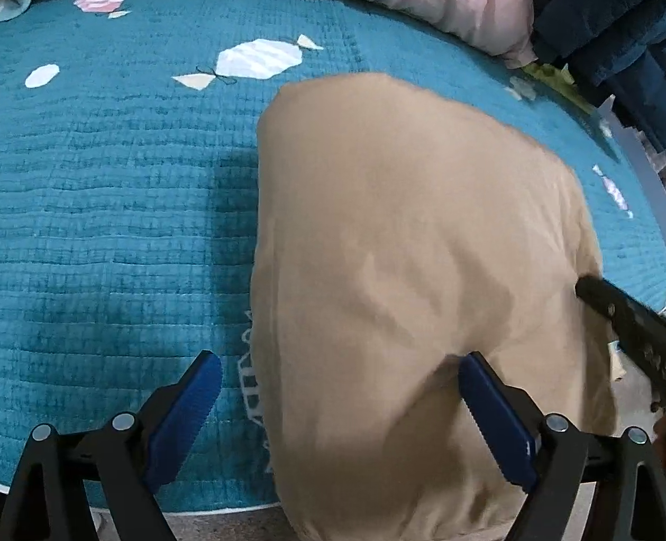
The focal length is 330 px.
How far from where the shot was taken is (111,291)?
0.526ft

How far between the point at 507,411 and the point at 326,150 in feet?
0.391

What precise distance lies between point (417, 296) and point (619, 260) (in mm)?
539

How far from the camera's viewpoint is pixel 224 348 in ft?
0.570

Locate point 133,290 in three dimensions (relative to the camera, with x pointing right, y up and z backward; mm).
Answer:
(-119, -12, -166)

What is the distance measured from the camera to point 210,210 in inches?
7.85

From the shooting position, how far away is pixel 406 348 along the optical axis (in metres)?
0.113

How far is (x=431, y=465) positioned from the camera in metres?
0.103

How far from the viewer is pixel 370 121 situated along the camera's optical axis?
0.440ft

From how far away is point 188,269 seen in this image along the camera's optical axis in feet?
0.594

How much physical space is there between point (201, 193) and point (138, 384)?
5.07 inches

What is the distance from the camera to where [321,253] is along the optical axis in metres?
0.121

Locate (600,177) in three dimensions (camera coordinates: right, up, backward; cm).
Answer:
(56.3, 19.6, -48.8)

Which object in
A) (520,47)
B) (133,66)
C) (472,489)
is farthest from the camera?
(520,47)

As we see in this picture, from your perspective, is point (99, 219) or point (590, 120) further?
point (590, 120)

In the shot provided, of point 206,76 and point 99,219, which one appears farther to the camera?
point 206,76

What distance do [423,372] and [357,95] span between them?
0.125 metres

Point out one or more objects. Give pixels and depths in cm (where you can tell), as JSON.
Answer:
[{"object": "white bed rail", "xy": [658, 191]}, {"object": "teal quilt", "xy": [76, 222], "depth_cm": 16.3}, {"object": "tan garment", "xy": [409, 254], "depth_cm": 12.4}]
